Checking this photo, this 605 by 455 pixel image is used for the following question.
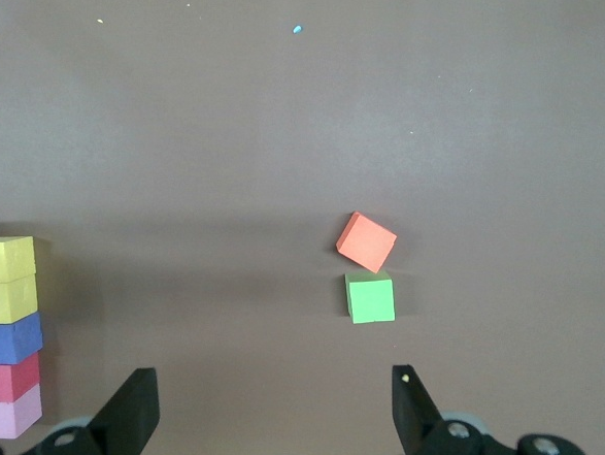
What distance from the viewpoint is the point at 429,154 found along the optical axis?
22.85 inches

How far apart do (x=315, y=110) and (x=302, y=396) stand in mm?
445

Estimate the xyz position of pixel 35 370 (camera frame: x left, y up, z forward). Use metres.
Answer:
(0.432, -0.232, 0.639)

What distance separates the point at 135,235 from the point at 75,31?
312 mm

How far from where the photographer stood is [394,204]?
0.59 metres

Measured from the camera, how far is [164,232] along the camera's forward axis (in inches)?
24.15

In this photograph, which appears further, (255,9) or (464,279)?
(464,279)

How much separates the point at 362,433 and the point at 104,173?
57.7 centimetres

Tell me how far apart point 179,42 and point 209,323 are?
0.42 metres

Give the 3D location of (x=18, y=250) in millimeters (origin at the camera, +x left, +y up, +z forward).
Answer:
(425, -34, 590)

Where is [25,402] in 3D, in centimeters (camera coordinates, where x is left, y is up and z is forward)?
(43.4, -27.5, 61.9)

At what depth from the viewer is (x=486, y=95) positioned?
566mm

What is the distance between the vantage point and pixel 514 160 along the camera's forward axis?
0.58m

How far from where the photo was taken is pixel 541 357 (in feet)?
2.01

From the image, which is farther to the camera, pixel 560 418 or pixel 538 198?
pixel 560 418

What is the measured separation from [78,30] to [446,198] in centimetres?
59.5

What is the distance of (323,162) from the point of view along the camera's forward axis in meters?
0.59

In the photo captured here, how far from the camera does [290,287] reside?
0.61 metres

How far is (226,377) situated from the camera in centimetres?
63.9

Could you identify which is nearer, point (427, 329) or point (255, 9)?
point (255, 9)

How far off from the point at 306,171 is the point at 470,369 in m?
0.40
